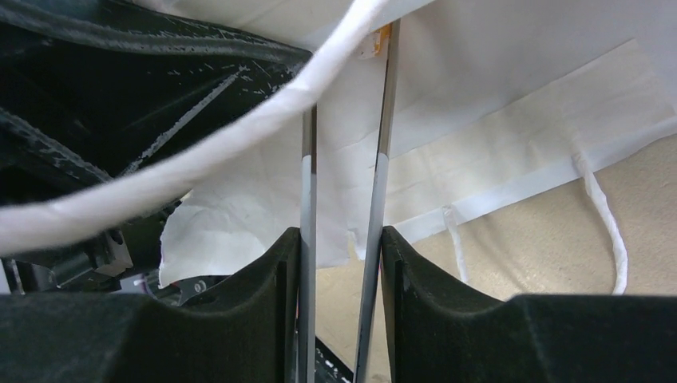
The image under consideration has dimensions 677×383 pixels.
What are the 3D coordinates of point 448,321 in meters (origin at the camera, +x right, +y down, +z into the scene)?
(0.015, 0.018, 0.049)

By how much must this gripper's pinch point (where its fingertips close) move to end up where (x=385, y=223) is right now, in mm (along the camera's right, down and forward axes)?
(31, 4, 107)

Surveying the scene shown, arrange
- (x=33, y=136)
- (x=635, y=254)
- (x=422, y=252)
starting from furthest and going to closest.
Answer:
(x=422, y=252)
(x=635, y=254)
(x=33, y=136)

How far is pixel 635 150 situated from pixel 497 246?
86 millimetres

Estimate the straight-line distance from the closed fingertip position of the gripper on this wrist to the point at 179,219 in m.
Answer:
0.073

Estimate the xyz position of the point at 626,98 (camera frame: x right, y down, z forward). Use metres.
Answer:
(0.141, -0.049, 0.170)

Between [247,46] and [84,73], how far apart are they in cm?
4.2

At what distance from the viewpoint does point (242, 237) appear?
0.168m

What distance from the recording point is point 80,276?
94 millimetres

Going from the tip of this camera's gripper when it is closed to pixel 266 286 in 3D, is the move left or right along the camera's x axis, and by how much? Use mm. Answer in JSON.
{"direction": "left", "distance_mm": 17}

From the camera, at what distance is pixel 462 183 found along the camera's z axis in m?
0.221

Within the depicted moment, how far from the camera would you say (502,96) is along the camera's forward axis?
0.200 metres

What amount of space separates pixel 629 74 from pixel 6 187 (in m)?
0.242

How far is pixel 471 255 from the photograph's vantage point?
225 mm

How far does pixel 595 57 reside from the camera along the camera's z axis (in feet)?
0.570

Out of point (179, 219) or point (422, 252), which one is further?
point (422, 252)

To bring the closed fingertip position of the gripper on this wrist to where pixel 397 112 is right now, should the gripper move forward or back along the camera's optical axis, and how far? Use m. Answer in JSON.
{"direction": "forward", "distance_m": 0.077}

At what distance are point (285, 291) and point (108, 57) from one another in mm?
72

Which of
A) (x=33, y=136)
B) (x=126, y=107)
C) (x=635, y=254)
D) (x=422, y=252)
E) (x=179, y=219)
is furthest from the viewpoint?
(x=422, y=252)

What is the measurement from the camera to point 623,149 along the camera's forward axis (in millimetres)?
174

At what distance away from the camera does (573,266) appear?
19.3 centimetres

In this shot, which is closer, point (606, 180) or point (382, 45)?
point (606, 180)

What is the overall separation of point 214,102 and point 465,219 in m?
0.172

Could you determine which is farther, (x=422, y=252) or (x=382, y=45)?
(x=422, y=252)

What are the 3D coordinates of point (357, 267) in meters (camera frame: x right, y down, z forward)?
(0.010, 0.057, 0.278)

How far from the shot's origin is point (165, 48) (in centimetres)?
8.1

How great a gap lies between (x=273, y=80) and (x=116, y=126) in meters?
0.050
